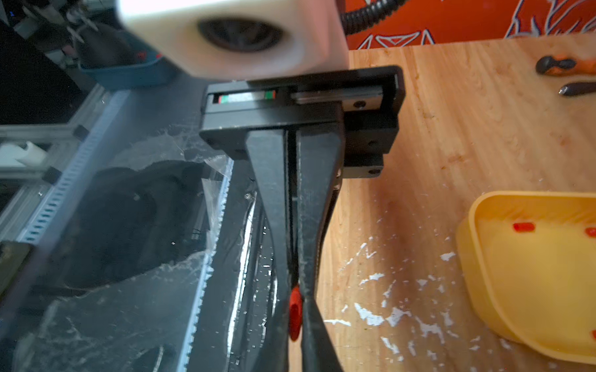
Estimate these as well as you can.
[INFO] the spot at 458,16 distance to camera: 54.8 cm.
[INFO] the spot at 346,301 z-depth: 30.8 cm.
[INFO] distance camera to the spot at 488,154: 39.1 cm.
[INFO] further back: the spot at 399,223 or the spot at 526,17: The spot at 526,17.
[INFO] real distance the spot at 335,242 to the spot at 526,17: 71.0 cm.
